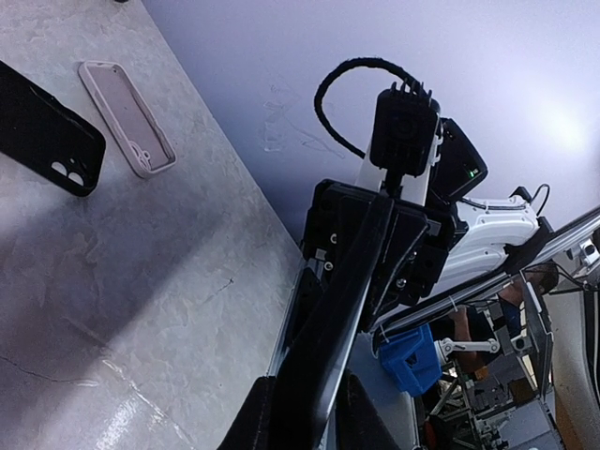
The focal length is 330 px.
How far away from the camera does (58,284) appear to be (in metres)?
0.18

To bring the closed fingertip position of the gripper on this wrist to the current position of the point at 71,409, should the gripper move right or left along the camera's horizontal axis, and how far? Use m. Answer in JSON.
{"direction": "left", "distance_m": 0.136}

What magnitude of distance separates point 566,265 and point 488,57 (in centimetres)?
51.0

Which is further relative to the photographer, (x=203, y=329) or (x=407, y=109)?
(x=203, y=329)

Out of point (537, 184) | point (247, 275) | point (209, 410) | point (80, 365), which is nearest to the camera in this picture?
point (80, 365)

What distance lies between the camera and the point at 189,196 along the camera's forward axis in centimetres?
37.2

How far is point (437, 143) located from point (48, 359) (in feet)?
0.89

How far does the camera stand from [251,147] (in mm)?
634

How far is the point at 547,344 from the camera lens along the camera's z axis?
50.5 cm

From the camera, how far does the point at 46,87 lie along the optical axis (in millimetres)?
220

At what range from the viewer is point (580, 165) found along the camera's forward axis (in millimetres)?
542

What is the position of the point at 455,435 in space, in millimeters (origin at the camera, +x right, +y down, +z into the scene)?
(1549, 2103, 2613)

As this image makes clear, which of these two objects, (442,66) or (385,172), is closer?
(385,172)

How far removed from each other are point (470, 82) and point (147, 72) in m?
0.55

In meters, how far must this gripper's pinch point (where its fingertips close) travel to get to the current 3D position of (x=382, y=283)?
0.08

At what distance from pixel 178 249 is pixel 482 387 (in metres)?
4.00

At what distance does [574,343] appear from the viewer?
3.32 m

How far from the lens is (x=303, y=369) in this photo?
8.0 cm

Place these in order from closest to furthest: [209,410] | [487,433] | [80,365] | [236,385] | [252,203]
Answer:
[80,365], [209,410], [236,385], [252,203], [487,433]

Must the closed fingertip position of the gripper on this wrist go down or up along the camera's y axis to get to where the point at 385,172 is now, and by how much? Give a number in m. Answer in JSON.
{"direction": "up", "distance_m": 0.085}

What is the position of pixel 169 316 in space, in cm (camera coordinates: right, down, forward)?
(-11.0, 7.6, 25.7)

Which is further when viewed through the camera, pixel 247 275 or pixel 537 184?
pixel 537 184

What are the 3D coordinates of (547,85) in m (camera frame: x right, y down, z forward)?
(0.495, -0.281, 0.495)

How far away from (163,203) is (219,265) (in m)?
0.09

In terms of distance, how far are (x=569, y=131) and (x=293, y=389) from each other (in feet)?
2.50

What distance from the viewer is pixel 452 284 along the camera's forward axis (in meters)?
0.68

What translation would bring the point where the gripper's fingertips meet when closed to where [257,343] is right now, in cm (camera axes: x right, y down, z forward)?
(-4.9, 8.0, 25.6)
